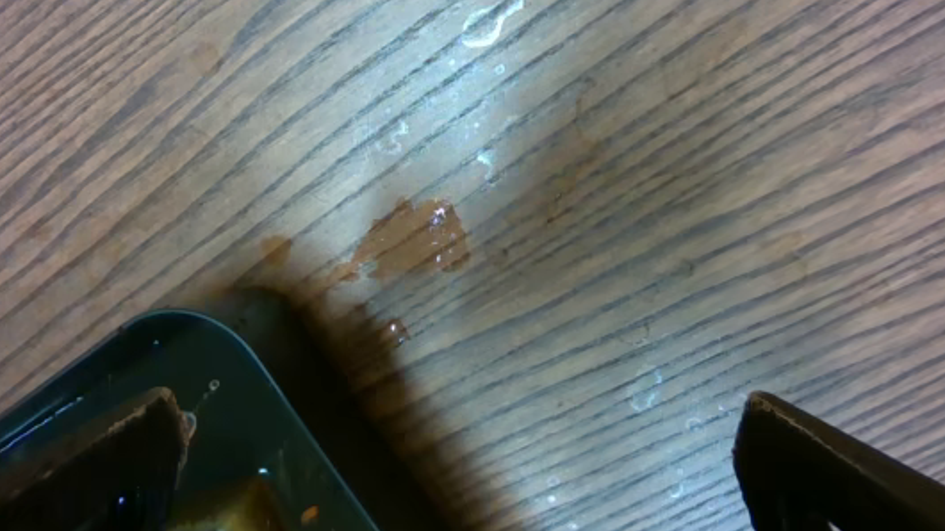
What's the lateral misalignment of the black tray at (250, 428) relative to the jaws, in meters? Left by 0.070 m.
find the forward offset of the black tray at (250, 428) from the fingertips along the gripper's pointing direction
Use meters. 0.074 m.
